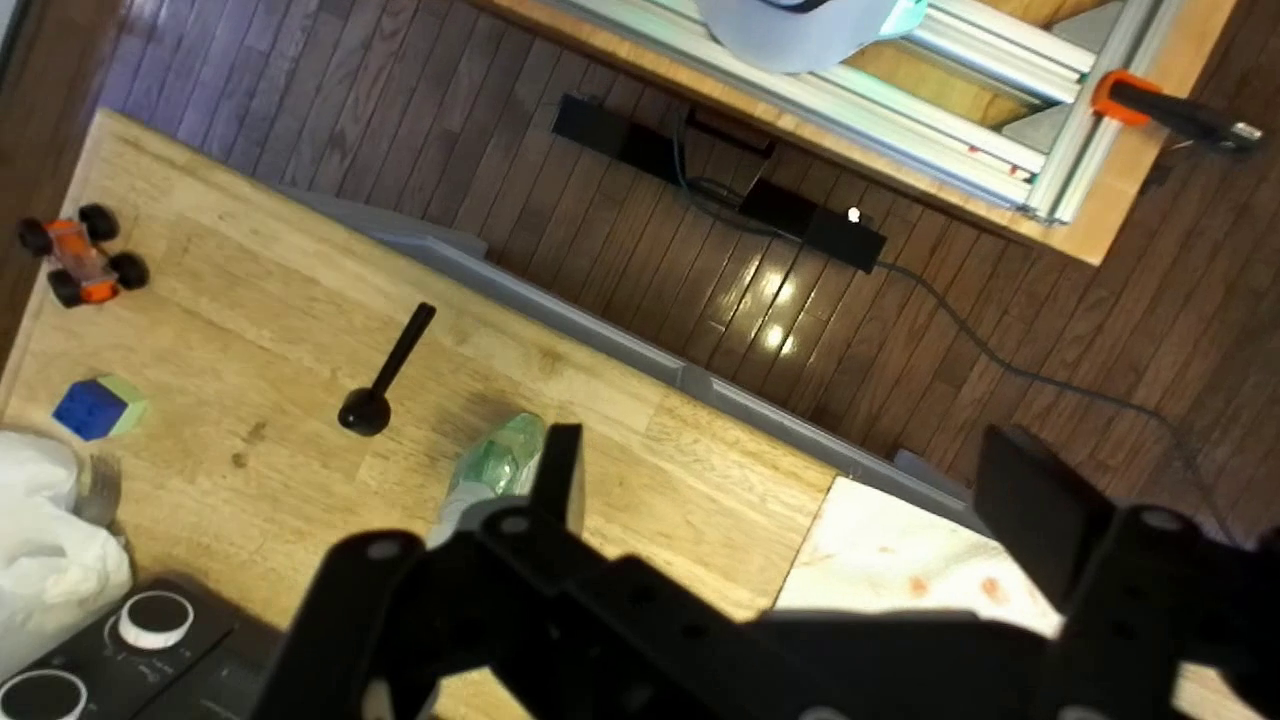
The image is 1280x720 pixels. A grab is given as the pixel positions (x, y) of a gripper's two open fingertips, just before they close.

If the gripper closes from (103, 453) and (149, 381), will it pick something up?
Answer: Yes

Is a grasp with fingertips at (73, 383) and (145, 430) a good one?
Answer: Yes

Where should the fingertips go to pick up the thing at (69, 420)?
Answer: [[109, 447], [113, 365]]

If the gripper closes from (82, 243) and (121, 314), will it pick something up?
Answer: No

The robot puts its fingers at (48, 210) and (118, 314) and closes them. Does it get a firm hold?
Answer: Yes

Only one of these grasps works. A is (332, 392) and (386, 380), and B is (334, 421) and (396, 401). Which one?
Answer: B

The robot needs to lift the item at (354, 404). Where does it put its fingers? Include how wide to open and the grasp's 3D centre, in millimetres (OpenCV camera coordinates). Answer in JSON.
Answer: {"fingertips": [[334, 416], [395, 410]], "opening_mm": 48, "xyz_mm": [-211, 37, 552]}

